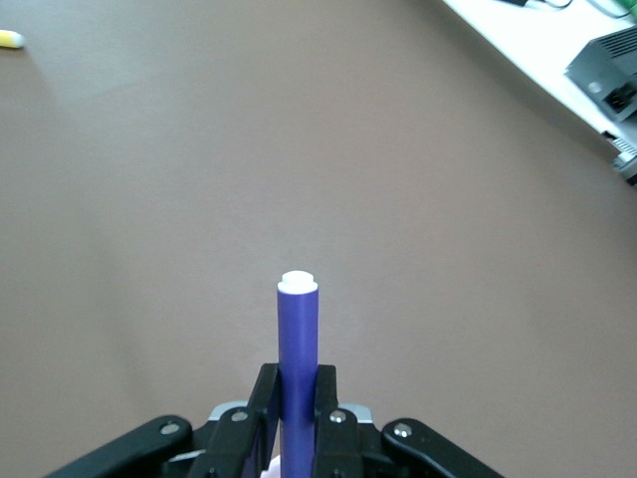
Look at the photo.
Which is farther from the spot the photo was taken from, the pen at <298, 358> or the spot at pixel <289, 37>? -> spot at pixel <289, 37>
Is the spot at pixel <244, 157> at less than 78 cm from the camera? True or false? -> true
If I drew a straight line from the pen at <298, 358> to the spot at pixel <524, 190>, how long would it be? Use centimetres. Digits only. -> 41.0
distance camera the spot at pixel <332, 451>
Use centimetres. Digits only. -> 9.5
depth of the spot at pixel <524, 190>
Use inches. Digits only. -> 17.9
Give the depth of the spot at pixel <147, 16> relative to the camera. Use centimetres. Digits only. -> 48.8
